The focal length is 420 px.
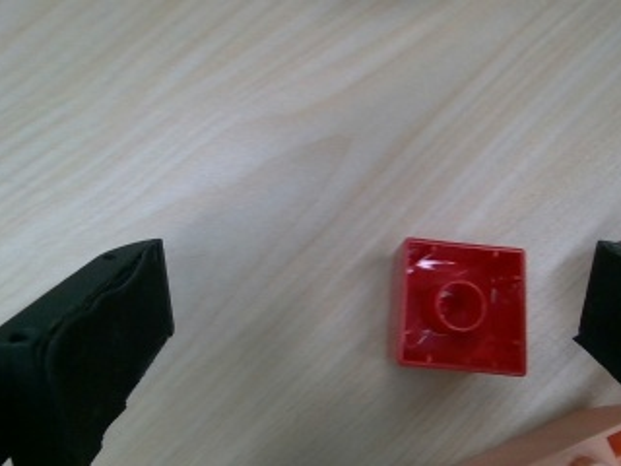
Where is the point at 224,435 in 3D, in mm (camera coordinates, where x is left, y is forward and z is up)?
(24, 119, -57)

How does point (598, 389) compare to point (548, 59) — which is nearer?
point (598, 389)

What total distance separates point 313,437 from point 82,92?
0.440 ft

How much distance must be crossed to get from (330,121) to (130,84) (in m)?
0.069

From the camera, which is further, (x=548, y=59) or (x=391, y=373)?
(x=548, y=59)

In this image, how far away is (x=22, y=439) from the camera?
60mm

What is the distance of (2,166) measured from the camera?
0.464ft

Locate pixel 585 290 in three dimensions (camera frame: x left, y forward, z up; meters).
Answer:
(-0.085, 0.124, -0.018)

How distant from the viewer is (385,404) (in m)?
0.119

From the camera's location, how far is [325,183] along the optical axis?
0.136 meters

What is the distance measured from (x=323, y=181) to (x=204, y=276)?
4.7 centimetres

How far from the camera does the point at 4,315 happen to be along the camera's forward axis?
0.426 ft

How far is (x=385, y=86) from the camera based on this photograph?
14.3 centimetres

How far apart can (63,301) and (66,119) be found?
0.100 metres

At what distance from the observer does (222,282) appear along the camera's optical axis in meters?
0.130

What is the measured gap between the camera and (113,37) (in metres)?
0.152

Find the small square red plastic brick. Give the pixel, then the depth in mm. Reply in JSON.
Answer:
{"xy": [462, 307], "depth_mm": 109}
